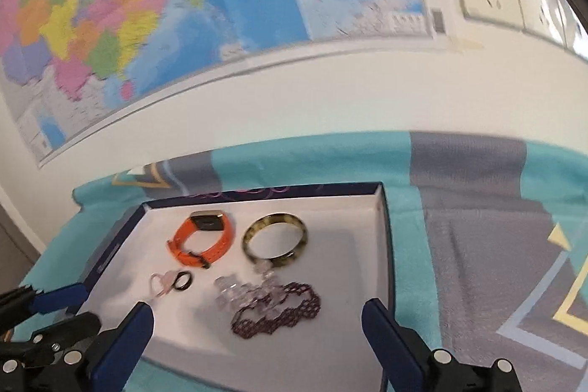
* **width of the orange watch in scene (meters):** 0.066
